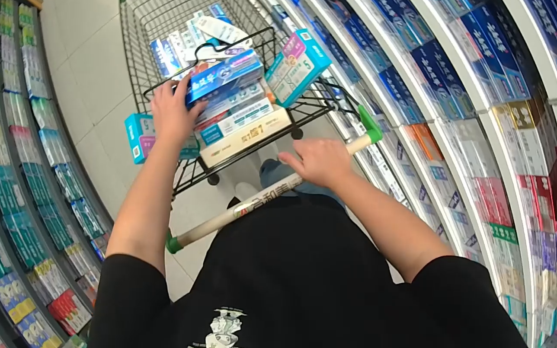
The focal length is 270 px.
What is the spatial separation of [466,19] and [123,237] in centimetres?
74.6

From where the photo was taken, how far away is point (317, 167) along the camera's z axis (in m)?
0.496

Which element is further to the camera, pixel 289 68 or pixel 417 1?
pixel 289 68

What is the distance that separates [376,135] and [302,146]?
0.564 ft

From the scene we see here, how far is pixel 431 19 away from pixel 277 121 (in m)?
0.453

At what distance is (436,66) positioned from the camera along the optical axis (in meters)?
0.576

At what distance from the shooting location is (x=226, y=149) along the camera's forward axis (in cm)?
62.3

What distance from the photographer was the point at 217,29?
90.1 centimetres

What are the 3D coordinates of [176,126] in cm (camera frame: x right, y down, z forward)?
(-20.0, -9.0, 48.7)

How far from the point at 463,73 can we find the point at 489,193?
43.0 cm

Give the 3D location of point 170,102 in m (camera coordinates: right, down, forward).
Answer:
(-0.224, -0.143, 0.502)

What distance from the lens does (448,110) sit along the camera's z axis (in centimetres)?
63.6

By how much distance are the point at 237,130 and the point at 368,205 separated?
358 millimetres

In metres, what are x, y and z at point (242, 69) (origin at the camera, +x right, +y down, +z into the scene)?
(-0.083, -0.233, 0.560)

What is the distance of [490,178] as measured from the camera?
61.0cm

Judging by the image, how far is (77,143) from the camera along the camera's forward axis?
1.430m

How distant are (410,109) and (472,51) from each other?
0.397 meters

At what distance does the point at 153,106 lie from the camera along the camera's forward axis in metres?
0.518

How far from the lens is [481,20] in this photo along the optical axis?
35.0 centimetres
